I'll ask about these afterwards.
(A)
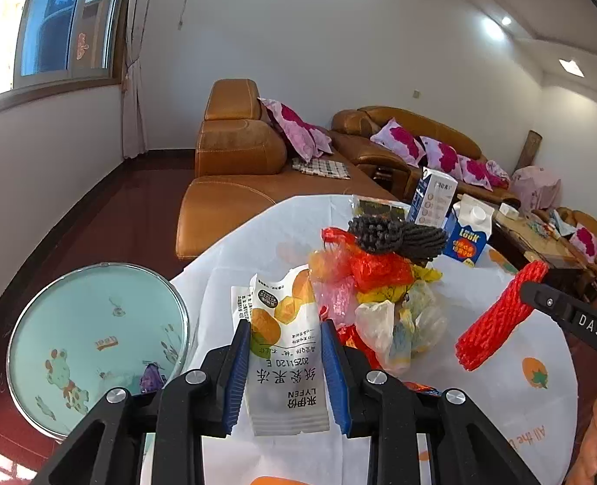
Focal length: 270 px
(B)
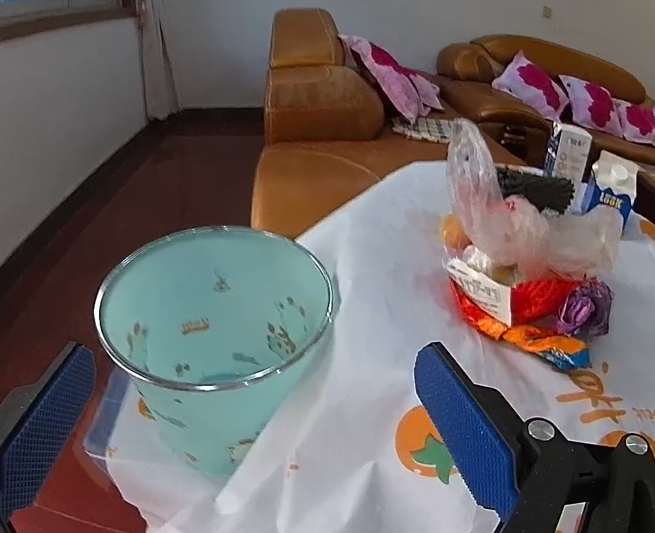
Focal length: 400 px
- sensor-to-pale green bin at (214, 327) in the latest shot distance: 50.2 cm.
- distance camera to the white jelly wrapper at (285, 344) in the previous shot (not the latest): 11.5 cm.
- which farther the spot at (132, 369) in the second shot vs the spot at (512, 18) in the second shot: The spot at (512, 18) in the second shot.
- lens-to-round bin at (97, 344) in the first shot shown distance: 29.2 cm.
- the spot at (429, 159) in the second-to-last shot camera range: 234.1 cm.
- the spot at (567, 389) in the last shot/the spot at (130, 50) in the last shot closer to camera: The spot at (567, 389) in the last shot.
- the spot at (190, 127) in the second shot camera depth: 259.8 cm.
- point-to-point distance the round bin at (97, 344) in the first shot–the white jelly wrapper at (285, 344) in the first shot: 35.4 cm.
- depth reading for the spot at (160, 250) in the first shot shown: 130.0 cm.
